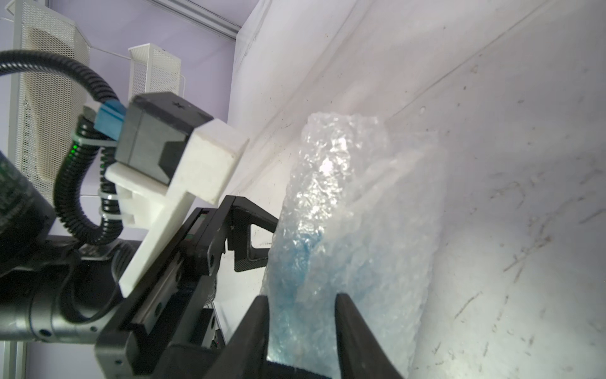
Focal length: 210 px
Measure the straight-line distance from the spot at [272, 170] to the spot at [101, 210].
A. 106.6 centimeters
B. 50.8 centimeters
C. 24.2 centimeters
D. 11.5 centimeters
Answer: C
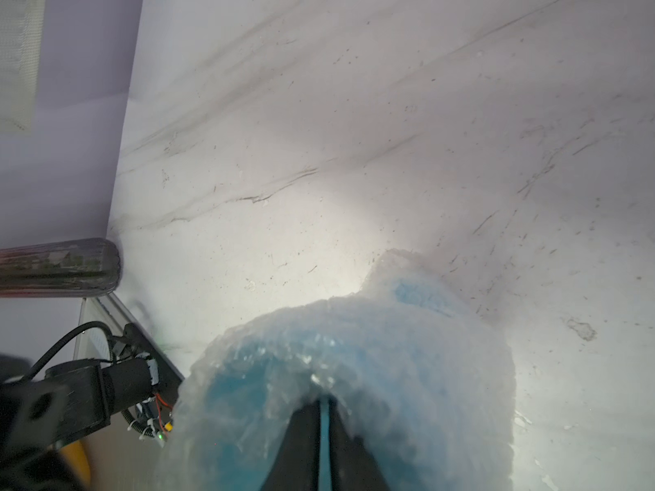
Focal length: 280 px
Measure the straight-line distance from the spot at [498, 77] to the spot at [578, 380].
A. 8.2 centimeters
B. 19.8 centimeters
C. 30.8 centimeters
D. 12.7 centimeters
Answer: B
